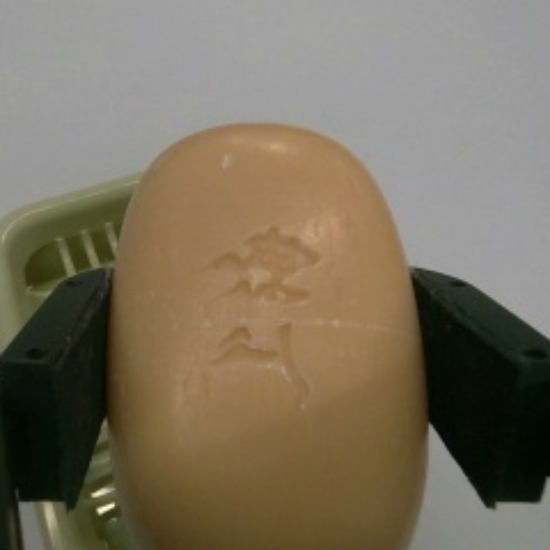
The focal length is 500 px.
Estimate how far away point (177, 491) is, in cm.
7.1
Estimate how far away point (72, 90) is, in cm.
23.8
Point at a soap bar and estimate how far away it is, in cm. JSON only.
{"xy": [269, 374], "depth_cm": 7.3}
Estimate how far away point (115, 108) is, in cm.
23.3
